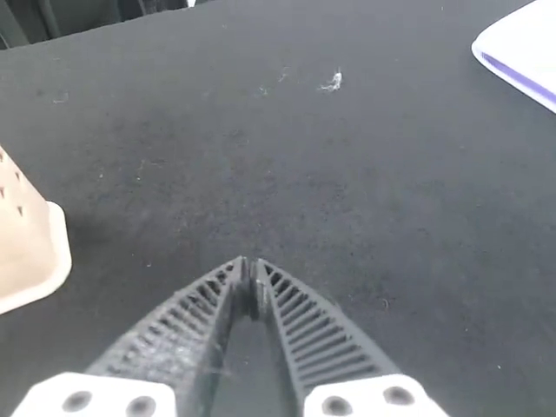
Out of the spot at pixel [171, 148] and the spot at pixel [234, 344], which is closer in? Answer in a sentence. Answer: Between the spot at pixel [171, 148] and the spot at pixel [234, 344], the one closer to the camera is the spot at pixel [234, 344].
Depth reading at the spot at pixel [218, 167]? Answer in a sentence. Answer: The spot at pixel [218, 167] lies at roughly 0.259 meters from the camera.
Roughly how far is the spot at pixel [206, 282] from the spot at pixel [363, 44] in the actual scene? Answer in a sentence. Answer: Taking depth into account, the spot at pixel [206, 282] and the spot at pixel [363, 44] are 0.255 meters apart.
